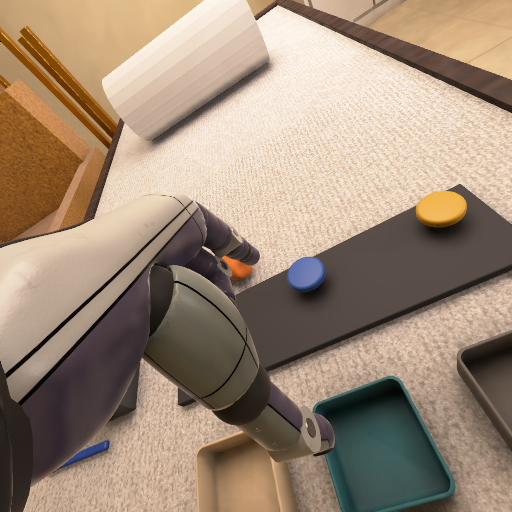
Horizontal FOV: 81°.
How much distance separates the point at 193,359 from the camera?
82mm

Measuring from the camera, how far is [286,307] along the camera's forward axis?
1.331 feet

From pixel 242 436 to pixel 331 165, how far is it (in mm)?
459

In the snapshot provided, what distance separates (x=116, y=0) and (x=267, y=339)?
3.372 meters

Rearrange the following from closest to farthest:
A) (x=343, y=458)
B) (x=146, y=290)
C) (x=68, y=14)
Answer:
(x=146, y=290)
(x=343, y=458)
(x=68, y=14)

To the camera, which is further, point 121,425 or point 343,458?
point 121,425

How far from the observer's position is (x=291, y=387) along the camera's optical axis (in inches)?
13.92

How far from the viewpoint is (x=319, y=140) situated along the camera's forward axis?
0.617 meters

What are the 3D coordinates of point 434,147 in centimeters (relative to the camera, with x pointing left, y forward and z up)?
(-27.7, 46.0, 16.8)

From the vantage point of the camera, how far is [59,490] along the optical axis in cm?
42.7

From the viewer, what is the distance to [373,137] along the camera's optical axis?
541mm

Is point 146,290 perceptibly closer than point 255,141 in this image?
Yes

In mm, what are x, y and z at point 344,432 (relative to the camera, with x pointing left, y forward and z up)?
(-90, 300, -179)

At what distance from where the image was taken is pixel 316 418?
127 mm

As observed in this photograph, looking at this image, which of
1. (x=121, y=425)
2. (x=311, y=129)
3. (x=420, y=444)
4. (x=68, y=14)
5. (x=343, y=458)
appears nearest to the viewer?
(x=420, y=444)

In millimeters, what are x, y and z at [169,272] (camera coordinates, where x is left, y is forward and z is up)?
(25, 87, -5)

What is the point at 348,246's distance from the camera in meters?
0.415

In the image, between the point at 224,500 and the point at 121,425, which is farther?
the point at 121,425

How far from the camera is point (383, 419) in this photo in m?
0.290

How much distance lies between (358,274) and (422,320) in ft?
0.292

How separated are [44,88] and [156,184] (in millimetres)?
3003

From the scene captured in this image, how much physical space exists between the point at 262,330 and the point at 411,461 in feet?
0.679

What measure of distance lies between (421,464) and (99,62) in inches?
143.42
